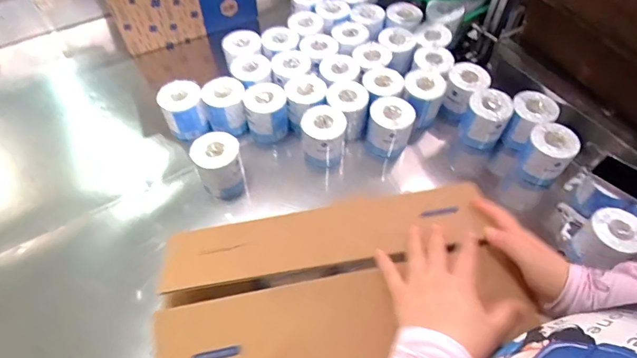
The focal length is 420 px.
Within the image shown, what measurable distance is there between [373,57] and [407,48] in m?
0.12

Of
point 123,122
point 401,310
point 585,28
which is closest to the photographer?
point 401,310

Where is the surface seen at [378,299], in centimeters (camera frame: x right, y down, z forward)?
(6.0, 12.0, 41.1)

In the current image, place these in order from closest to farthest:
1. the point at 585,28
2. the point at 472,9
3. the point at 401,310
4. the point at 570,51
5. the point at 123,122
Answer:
1. the point at 401,310
2. the point at 585,28
3. the point at 570,51
4. the point at 472,9
5. the point at 123,122

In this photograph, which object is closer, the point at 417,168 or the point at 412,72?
the point at 412,72

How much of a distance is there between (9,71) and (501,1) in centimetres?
154.4

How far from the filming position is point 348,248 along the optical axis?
1.699 feet

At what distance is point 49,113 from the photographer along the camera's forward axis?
1441mm

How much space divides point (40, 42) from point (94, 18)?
0.589 ft

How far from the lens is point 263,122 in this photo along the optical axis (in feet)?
3.29

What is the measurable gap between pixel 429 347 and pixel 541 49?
1.16 meters

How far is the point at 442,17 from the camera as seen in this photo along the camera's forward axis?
1.28 meters

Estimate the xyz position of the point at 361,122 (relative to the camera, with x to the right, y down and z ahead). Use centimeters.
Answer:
(10.6, -14.0, 102.8)

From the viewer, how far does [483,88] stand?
1087 millimetres

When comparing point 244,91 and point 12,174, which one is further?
point 12,174

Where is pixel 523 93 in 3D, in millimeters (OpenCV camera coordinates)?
(533, -223, 1078)

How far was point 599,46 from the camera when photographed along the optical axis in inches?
39.03

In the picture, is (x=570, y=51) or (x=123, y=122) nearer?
(x=570, y=51)

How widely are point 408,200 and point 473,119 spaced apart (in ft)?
1.87

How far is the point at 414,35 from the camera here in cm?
122.5

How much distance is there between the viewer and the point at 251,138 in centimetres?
108.1

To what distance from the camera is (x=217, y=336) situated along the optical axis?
42.3 centimetres

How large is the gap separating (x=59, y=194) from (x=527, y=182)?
1564 mm
